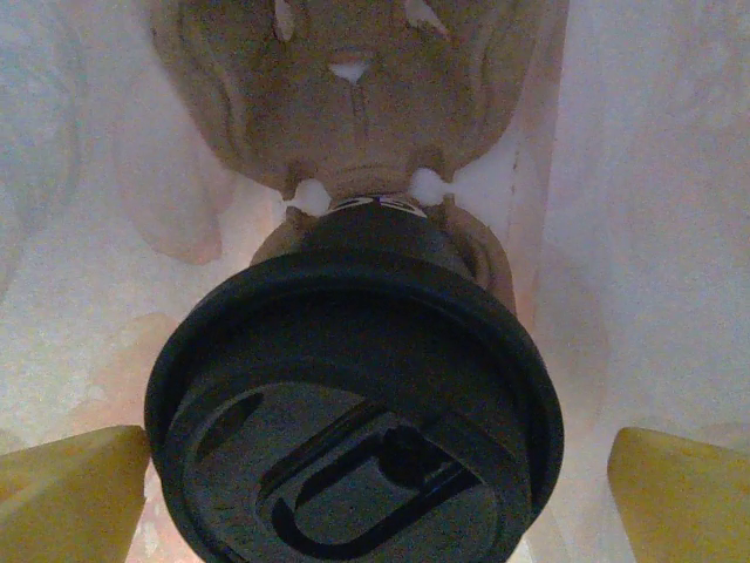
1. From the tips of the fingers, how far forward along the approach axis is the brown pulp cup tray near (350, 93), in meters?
Approx. 0.077m.
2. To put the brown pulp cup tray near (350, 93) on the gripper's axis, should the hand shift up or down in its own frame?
Up.
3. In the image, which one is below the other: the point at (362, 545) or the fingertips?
The point at (362, 545).
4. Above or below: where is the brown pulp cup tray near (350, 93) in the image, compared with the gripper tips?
Above.
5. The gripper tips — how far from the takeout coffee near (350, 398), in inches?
roughly 1.1in
